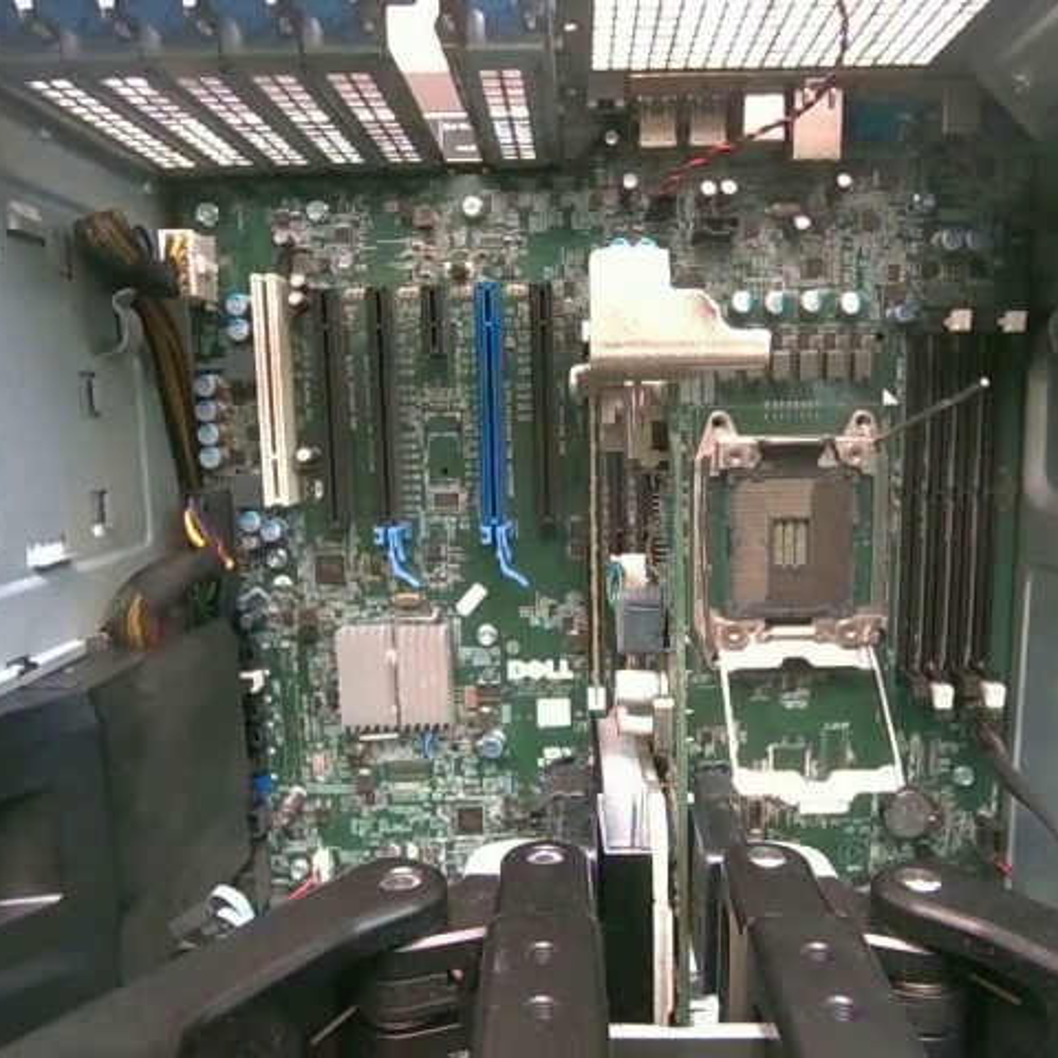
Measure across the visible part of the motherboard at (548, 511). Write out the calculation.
True span ≈ 30.5 cm
Endpoints: (238, 531), (1014, 481)
Span in pixels = √((1014 − 238)² + (531 − 481)²) = 778 px
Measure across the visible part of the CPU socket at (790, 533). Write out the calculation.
True span ≈ 8.6 cm
Endpoints: (790, 437), (790, 657)
Span in pixels = 657 − 437 = 220 px
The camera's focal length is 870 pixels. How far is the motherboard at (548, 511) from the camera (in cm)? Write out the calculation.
Distance = focal length × true span ÷ span in pixels = 870 × 30.5 ÷ 778 = 34.1 cm
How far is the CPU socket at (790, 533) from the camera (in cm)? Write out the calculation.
Distance = focal length × true span ÷ span in pixels = 870 × 8.6 ÷ 220 = 34.0 cm
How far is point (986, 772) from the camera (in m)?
0.359
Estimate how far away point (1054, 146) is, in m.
0.312
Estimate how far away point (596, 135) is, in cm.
31.6
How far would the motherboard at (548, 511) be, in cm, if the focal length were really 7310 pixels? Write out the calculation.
Distance = focal length × true span ÷ span in pixels = 7310 × 30.5 ÷ 778 = 286.6 cm
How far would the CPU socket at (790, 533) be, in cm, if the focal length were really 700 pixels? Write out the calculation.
Distance = focal length × true span ÷ span in pixels = 700 × 8.6 ÷ 220 = 27.4 cm
